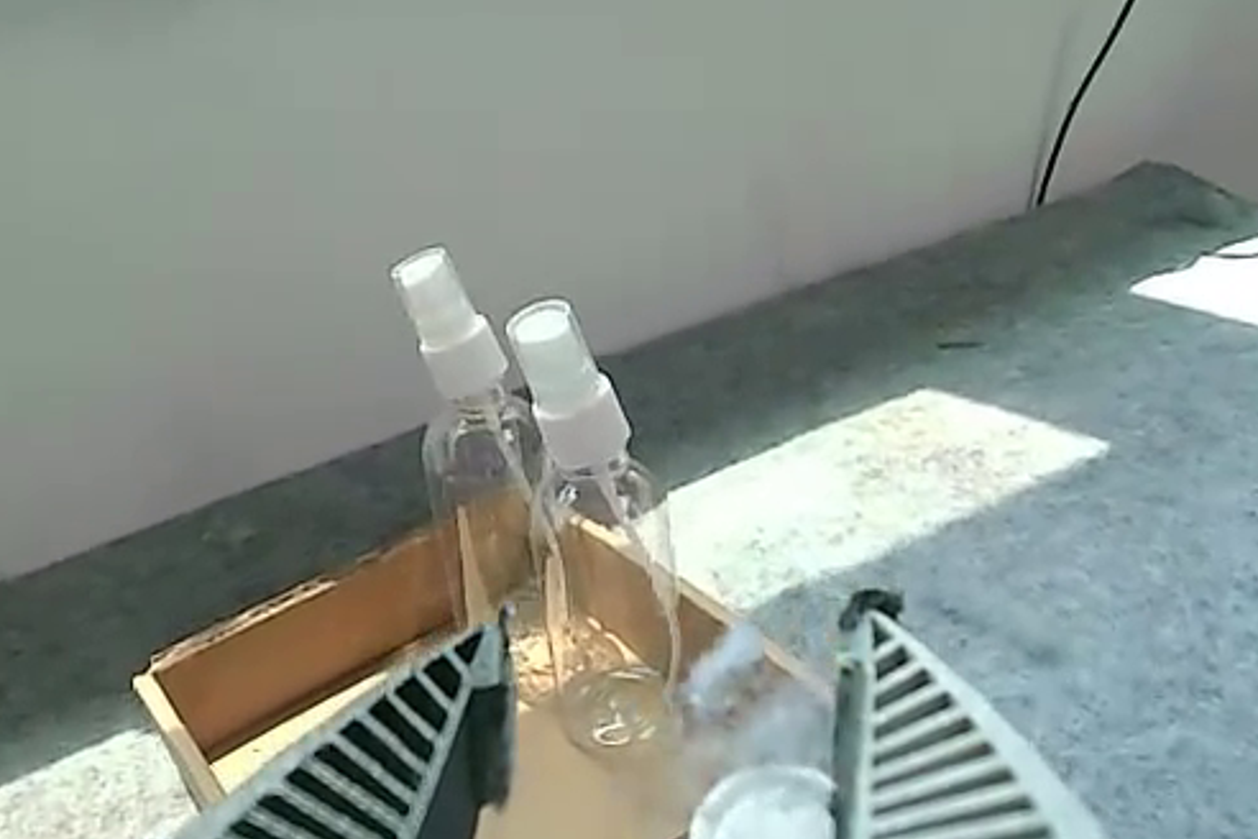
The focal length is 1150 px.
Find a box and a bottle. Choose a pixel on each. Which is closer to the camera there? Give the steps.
Box: pixel (269, 668), depth ~ 38.0 cm
Bottle: pixel (599, 497), depth ~ 31.1 cm
Depths: 31.1 < 38.0
Answer: bottle
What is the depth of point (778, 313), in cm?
59.6
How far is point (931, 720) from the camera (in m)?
0.107
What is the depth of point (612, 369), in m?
0.560
